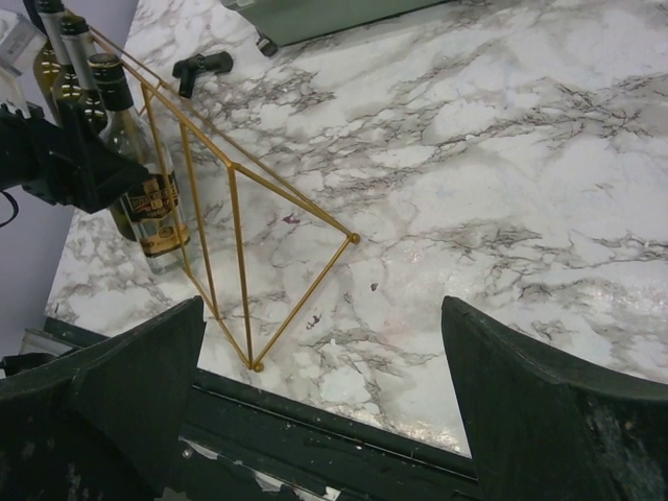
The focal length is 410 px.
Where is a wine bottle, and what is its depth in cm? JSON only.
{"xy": [147, 206], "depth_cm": 47.3}
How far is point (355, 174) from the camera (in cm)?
48.7
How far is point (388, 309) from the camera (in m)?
0.428
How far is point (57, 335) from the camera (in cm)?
71.6
